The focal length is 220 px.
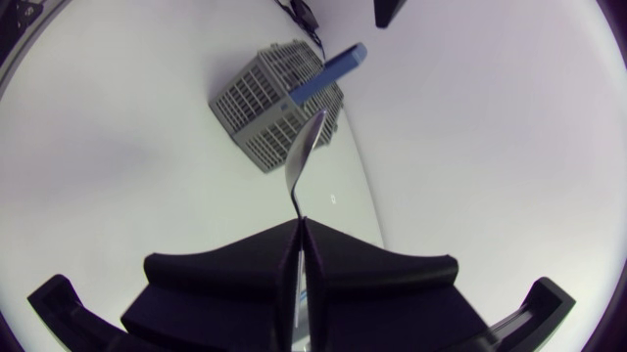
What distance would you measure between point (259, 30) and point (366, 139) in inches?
20.06

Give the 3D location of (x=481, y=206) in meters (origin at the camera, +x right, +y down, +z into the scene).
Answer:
(0.515, 0.122, 0.489)

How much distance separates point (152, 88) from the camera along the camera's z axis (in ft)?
0.748

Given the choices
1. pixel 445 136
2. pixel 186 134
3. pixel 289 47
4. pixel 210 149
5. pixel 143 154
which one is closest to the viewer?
pixel 143 154

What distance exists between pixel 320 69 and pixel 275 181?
22.4cm

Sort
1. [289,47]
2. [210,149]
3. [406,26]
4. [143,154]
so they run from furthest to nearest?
[406,26] → [289,47] → [210,149] → [143,154]

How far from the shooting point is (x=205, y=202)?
243 mm

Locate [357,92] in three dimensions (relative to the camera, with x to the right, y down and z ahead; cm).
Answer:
(20.6, -28.5, 82.5)

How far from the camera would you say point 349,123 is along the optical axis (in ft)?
2.707

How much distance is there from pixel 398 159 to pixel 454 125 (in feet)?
0.729

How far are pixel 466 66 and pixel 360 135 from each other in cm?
47.9

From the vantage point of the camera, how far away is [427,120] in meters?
0.638

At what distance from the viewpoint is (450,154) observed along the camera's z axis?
57.7cm

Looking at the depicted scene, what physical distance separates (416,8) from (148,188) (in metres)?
1.072

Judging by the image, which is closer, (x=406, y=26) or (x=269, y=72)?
(x=269, y=72)

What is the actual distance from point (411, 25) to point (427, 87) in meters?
0.308

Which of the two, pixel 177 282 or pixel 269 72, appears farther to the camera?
pixel 269 72

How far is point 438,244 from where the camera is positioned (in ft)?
1.813

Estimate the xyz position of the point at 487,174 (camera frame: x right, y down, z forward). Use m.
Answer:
(0.537, 0.028, 0.491)

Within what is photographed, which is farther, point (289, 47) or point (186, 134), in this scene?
point (289, 47)

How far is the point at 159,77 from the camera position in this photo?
241 mm

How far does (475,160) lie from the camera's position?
1.708 ft

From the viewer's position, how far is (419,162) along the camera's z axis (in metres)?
0.637
